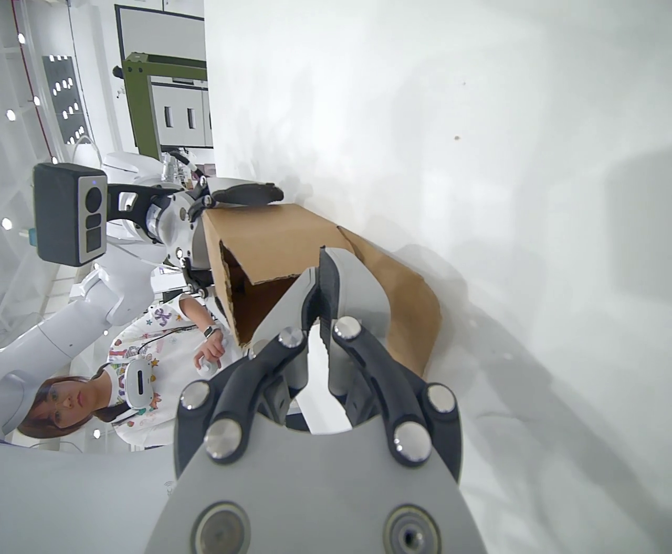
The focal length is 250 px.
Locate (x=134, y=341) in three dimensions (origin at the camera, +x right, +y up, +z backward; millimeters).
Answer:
(-696, -295, -831)

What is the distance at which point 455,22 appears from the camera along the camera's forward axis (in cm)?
7.9

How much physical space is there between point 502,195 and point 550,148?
1.8cm

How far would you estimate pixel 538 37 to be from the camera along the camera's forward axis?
6.1cm

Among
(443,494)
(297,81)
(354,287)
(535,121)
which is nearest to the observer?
(443,494)

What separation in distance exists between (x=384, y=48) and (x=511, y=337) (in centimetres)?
13.1

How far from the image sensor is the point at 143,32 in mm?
1013

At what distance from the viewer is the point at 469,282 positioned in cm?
9.4

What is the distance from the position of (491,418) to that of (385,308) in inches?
2.54

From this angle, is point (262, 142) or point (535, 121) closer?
point (535, 121)

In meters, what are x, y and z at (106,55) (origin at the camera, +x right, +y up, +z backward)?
(-3.999, 3.562, -3.956)

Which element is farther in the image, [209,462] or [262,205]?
[262,205]

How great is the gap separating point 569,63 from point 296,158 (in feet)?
0.601

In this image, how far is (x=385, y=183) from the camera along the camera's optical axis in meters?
0.125

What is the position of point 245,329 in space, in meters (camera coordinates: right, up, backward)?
(-0.071, -0.059, -0.203)

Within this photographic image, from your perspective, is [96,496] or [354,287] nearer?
[354,287]

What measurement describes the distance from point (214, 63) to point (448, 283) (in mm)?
495

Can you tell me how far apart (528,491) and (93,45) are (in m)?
6.738

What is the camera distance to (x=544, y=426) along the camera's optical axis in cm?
7.6

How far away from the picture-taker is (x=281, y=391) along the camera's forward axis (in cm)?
7.6

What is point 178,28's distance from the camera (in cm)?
104.0

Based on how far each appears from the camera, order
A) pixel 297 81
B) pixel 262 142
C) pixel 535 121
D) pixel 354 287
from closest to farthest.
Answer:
pixel 535 121, pixel 354 287, pixel 297 81, pixel 262 142

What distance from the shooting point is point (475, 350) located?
97 mm
